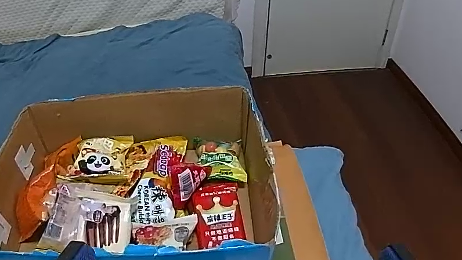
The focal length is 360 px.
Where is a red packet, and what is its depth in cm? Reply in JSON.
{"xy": [219, 218], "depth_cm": 46.4}
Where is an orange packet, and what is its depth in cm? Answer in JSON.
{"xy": [36, 198], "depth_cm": 41.6}
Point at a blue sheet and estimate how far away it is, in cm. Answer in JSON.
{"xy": [99, 64], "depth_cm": 133.4}
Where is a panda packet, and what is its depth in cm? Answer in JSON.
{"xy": [99, 163], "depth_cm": 46.6}
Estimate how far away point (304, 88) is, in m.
2.046
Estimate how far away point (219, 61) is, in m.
1.338
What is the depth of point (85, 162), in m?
0.459
